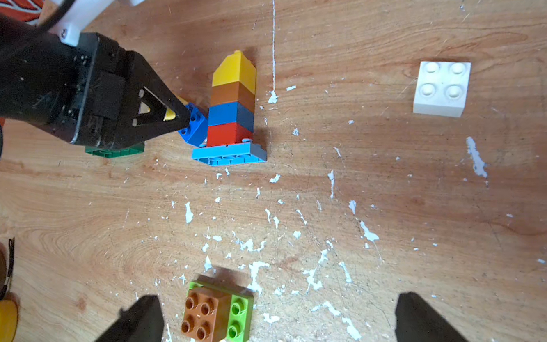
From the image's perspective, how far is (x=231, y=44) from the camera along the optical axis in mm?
315

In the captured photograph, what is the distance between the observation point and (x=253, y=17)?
0.309m

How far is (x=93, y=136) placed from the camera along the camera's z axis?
207mm

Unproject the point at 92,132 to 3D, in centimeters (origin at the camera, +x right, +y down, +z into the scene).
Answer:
(-13.4, -2.7, 20.6)

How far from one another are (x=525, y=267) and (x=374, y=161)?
110 mm

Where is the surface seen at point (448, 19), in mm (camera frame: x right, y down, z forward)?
(144, -117, 217)

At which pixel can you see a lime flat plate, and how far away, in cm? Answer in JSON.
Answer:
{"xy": [239, 317], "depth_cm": 23.7}

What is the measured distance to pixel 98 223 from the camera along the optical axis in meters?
0.352

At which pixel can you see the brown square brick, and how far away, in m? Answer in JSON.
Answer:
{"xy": [201, 317], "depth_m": 0.231}

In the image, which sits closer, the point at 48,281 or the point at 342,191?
the point at 342,191

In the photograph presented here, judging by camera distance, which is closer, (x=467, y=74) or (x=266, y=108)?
(x=467, y=74)

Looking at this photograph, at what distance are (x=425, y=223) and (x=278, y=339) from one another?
0.142 metres

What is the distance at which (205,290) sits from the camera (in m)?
0.247

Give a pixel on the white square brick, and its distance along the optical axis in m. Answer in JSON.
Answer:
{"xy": [442, 88], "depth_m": 0.192}

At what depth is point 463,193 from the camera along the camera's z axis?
193 mm

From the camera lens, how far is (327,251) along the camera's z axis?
8.90 inches

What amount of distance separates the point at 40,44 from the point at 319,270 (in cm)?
25.2

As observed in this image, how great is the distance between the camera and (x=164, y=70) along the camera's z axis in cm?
35.5

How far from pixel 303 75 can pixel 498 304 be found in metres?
0.218
